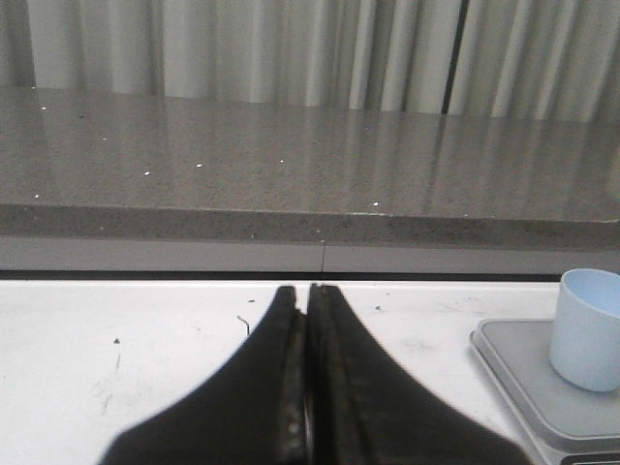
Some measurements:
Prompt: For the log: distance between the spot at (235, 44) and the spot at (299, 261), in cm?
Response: 71.9 cm

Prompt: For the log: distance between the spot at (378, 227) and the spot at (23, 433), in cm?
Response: 39.9 cm

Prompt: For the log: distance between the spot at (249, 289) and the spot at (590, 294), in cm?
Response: 35.3 cm

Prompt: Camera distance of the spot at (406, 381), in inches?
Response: 3.0 in

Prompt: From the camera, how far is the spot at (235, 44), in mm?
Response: 1125 mm

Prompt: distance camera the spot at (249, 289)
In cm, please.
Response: 57.2 cm

